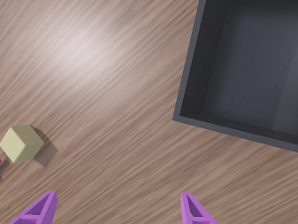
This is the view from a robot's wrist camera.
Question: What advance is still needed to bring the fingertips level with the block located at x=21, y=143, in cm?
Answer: 24.5 cm

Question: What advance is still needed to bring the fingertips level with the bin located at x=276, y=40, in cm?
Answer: 21.7 cm

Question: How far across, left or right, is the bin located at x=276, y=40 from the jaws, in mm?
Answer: 138 mm to the right

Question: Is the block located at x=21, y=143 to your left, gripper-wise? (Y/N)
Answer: Y

